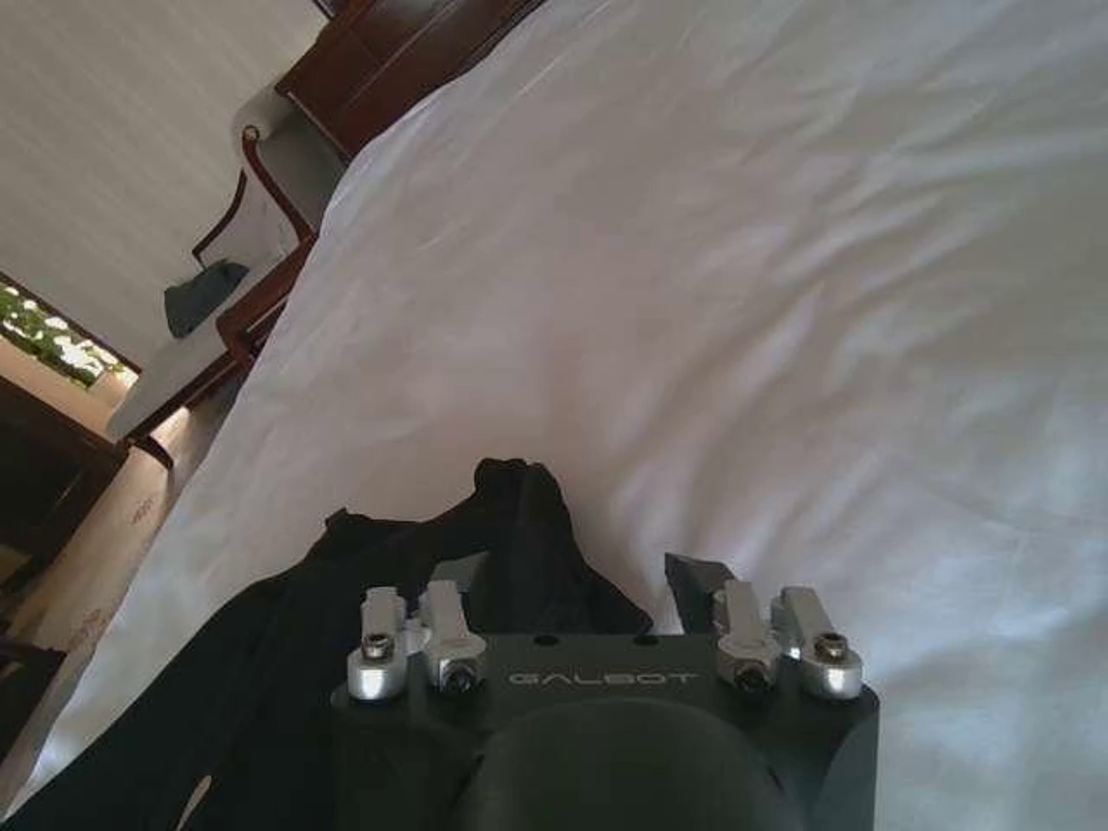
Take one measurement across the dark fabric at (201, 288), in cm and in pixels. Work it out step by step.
Actual size ≈ 44.1 cm
Opposite edges: (166, 320), (231, 263)
Apparent size = √((231 − 166)² + (320 − 263)²) = 86 px
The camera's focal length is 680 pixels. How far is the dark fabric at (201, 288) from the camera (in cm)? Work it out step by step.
Depth = focal length × actual size / apparent size = 680 × 44.1 / 86 = 348.7 cm
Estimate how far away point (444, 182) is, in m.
0.802
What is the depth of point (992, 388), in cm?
22.2
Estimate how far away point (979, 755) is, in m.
0.170
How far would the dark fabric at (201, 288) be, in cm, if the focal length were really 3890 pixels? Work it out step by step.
Depth = focal length × actual size / apparent size = 3890 × 44.1 / 86 = 1994.8 cm
